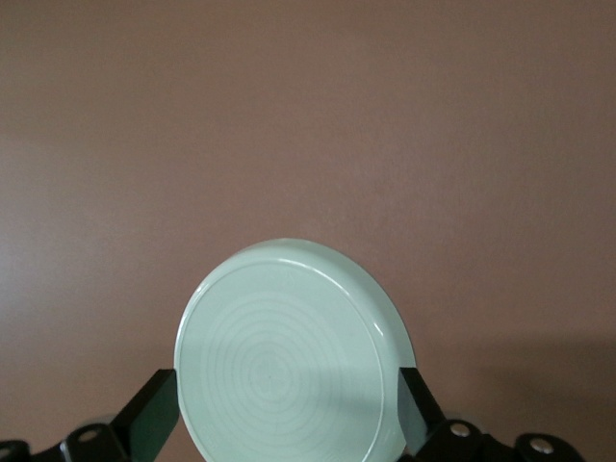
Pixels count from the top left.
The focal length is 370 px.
<question>I'd like the distance from the camera to the spot at pixel (370, 332). Answer in cm. Just the number.</question>
<answer>21.9</answer>
<question>So how far away from us is the spot at pixel (556, 357) in this picture (cm)? Just the number.</question>
<answer>19.8</answer>
<question>Which is further into the scene, the spot at pixel (517, 324) or the spot at pixel (218, 383)?</question>
<answer>spot at pixel (218, 383)</answer>
<question>Depth estimate for the spot at pixel (185, 277), please. Answer in cm. Just the number.</question>
<answer>29.9</answer>
<question>As seen in the photo, which lies farther from the camera: the spot at pixel (432, 18) or the spot at pixel (277, 85)?</question>
<answer>spot at pixel (277, 85)</answer>
